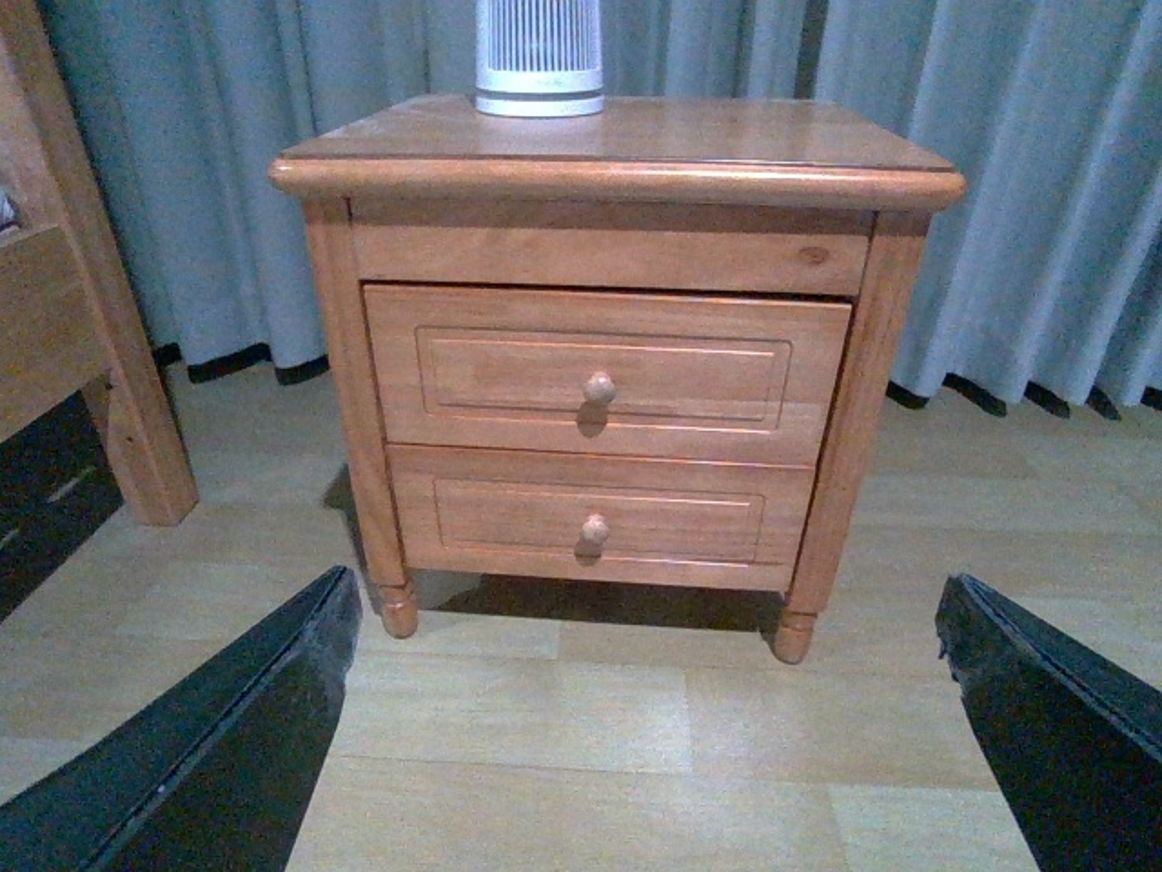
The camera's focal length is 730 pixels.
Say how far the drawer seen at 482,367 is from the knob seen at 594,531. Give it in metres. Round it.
0.17 meters.
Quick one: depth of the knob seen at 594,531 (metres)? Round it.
0.62 meters.
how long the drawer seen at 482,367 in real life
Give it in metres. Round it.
0.35 meters.
